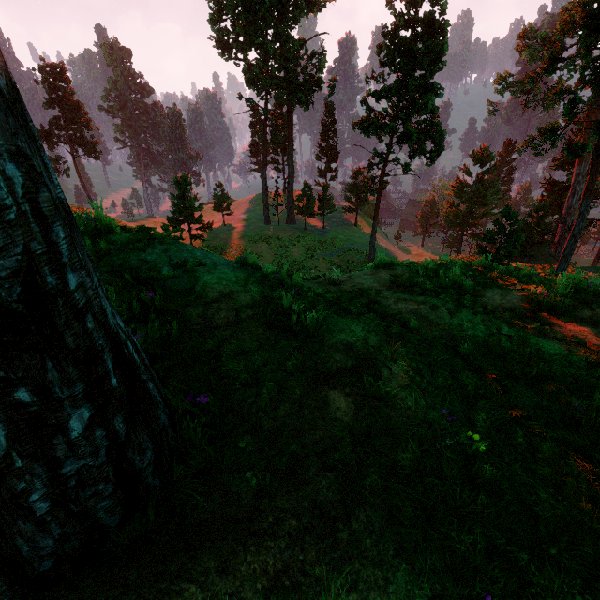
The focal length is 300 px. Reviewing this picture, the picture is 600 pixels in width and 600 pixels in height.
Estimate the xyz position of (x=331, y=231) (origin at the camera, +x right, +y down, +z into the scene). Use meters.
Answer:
(4.41, -9.68, 42.12)

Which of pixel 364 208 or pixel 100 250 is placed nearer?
pixel 100 250

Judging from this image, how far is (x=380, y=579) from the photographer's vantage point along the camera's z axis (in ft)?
5.60

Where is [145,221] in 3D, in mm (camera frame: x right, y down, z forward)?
(-26490, -13446, 51531)

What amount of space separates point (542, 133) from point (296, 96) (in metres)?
26.0

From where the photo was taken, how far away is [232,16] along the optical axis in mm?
32469

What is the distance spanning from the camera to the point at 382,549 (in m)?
1.82

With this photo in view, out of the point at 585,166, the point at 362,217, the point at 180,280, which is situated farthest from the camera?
the point at 362,217

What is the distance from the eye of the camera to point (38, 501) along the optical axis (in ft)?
4.69

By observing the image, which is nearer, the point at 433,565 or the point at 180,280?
the point at 433,565

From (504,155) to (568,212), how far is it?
37144mm

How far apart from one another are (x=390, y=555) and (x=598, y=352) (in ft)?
15.0

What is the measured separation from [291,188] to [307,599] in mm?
45131

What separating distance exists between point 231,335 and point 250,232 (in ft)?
126

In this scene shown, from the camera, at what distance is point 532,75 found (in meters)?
19.4

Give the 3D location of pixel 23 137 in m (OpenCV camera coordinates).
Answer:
(-1.16, -0.68, 1.26)

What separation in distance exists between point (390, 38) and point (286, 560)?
30105 mm

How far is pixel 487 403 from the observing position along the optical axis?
310 cm

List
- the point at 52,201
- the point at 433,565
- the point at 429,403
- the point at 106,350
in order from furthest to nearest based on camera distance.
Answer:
1. the point at 429,403
2. the point at 433,565
3. the point at 106,350
4. the point at 52,201

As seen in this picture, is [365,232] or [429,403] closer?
[429,403]

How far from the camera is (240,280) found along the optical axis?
4.54 metres

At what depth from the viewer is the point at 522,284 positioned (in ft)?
23.6

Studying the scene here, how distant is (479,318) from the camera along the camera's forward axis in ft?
14.1
